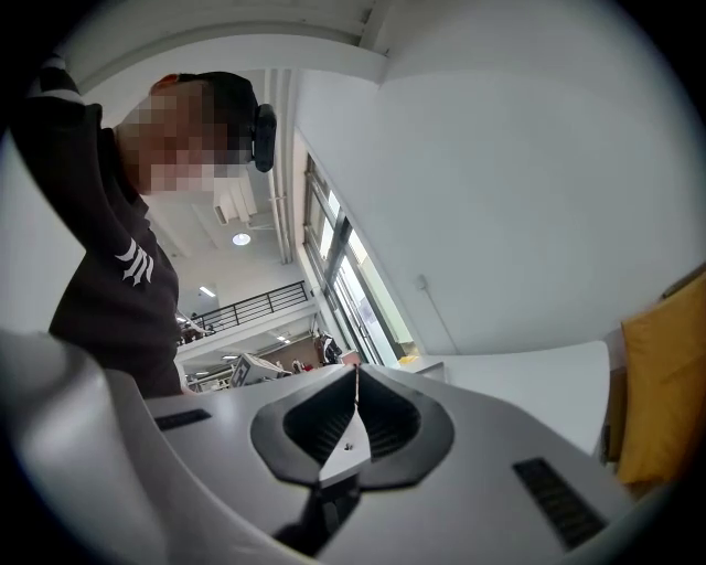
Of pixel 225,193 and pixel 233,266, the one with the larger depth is pixel 233,266.
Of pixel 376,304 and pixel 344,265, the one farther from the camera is pixel 344,265.
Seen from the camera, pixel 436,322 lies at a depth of 3.4 ft.
